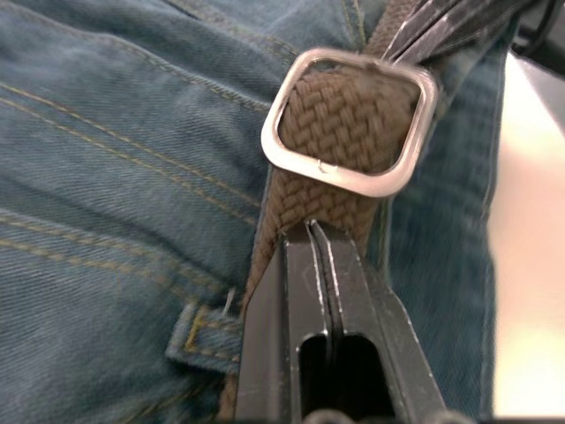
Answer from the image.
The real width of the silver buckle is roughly 4.5 cm.
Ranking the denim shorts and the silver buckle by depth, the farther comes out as the denim shorts.
